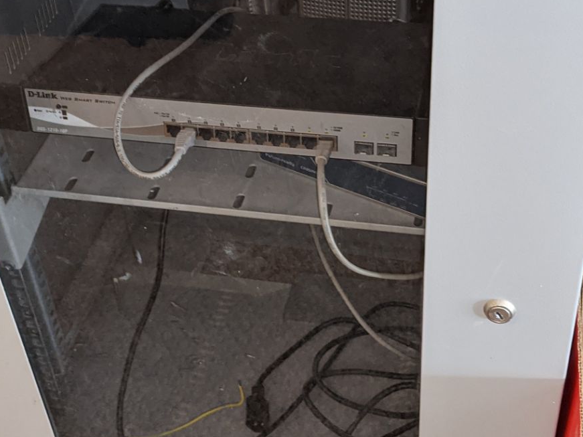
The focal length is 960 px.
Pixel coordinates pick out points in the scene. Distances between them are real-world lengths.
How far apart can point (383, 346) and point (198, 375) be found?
0.19m

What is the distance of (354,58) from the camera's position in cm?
63

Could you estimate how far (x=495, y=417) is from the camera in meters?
0.75

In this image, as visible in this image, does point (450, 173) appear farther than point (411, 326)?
No

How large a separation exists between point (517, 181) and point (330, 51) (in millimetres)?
150

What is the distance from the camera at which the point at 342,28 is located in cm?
63

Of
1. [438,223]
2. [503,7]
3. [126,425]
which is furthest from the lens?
[126,425]

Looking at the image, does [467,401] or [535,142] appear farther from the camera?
[467,401]

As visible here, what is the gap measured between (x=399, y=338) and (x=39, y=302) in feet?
1.03

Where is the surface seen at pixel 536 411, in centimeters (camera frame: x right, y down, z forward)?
(19, 15, 74)

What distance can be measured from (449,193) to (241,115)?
0.50ft

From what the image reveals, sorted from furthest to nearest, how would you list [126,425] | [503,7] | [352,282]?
[126,425]
[352,282]
[503,7]

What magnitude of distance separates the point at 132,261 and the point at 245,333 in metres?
0.12

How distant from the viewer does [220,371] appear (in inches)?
34.1

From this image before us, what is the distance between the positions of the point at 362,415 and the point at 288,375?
0.07 metres

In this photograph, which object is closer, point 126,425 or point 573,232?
point 573,232

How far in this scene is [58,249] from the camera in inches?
31.9

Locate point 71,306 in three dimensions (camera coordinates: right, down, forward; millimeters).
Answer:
(-195, 78, 852)

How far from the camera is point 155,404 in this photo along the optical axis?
91cm

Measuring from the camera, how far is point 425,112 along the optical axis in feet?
2.01

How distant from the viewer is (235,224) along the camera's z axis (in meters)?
0.76

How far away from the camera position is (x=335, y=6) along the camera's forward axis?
0.61 m

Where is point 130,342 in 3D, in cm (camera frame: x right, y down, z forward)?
(-15, 11, 87)
